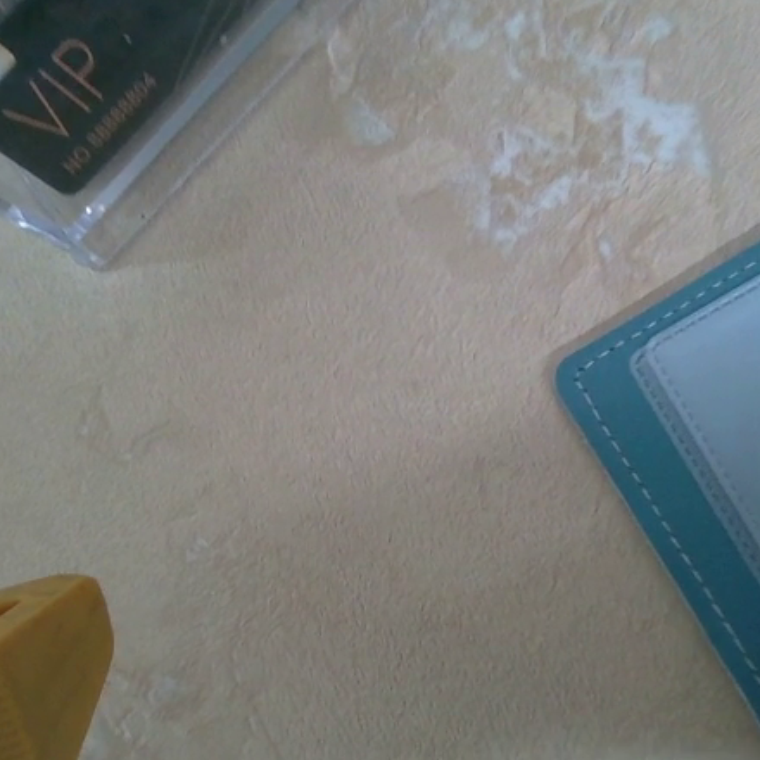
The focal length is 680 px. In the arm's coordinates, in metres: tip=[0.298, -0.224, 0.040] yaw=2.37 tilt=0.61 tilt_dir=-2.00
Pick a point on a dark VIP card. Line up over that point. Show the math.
Dark VIP card: pixel (111, 35)
Where the gripper would land: (467, 562)
Offset right in the picture ≈ -0.059 m
Offset up in the picture ≈ 0.092 m
Picture right, in the arm's axes = (cos(yaw), sin(yaw)) = (cos(2.37), sin(2.37)) = (-0.717, 0.697)
Picture up, in the arm's axes = (-sin(yaw), cos(yaw)) = (-0.697, -0.717)
Move = offset right * picture right + offset up * picture up = -0.059 * (-0.717, 0.697) + 0.092 * (-0.697, -0.717) = (-0.022, -0.107) m
Target = tip + move = (0.298, -0.224) + (-0.022, -0.107) = (0.276, -0.331) m
Distance to move = sqrt((-0.022)^2 + (-0.107)^2) = 0.109 m
Lined up to begin with (within 0.02 m)? 0.109 >= 0.02, so no
